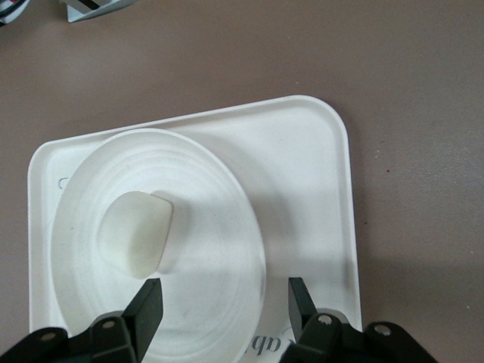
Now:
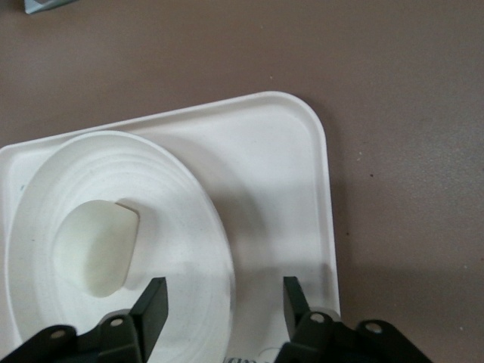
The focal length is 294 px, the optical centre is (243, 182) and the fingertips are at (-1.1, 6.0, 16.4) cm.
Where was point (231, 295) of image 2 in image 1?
[261, 282]
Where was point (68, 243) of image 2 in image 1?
[113, 229]
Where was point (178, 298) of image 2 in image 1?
[209, 281]
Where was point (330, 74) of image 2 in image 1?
[351, 80]
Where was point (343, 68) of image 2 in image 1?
[363, 75]
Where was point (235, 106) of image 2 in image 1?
[264, 108]
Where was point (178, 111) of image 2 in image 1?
[211, 112]
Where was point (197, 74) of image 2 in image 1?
[228, 79]
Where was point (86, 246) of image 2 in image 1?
[130, 230]
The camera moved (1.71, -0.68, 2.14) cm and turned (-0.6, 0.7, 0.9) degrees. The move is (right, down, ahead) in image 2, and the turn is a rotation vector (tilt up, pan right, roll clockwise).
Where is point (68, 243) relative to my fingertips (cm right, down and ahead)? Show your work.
In image 1: (113, 229)
Lens distortion: small
With the camera's turn undone = (113, 229) rotated by (0.6, -0.7, -0.9) degrees = (110, 228)
Disparity in x = 110 - 68 = 42 px
Pixels from centre = 110 - 243 = -133 px
Depth = (focal length × move right - pixels from centre × move ahead) / disparity = (294 × 1.71 - (-133) × 2.14) / 42 = (502.74 - (-284.62)) / 42 = 787.36 / 42 = 18.7 cm
Right of the camera ≈ -11.3 cm
Down from the camera ≈ 4.0 cm
From the fingertips = (right, down, depth) - fingertips = (-11.3, 4.0, 18.7) - (-1.1, 6.0, 16.4) = (-10.2, -2.0, 2.3) cm
Would the fingertips close on that exact spot? no
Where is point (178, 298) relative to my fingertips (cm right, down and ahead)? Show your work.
In image 1: (209, 281)
Lens distortion: small
With the camera's turn undone = (209, 281) rotated by (0.6, -0.7, -0.9) degrees = (207, 278)
Disparity in x = 207 - 178 = 29 px
Pixels from centre = 207 - 243 = -36 px
Depth = (focal length × move right - pixels from centre × move ahead) / disparity = (294 × 1.71 - (-36) × 2.14) / 29 = (502.74 - (-77.04)) / 29 = 579.78 / 29 = 20.0 cm
Right of the camera = (x - centre x) × depth / focal length = (178 - 243) × 20.0 / 294 = -4.4 cm
Down from the camera = (y - centre y) × depth / focal length = (298 - 182) × 20.0 / 294 = 7.9 cm
From the fingertips = (right, down, depth) - fingertips = (-4.4, 7.9, 20.0) - (-1.1, 6.0, 16.4) = (-3.3, 1.9, 3.6) cm
Would the fingertips close on that exact spot? no
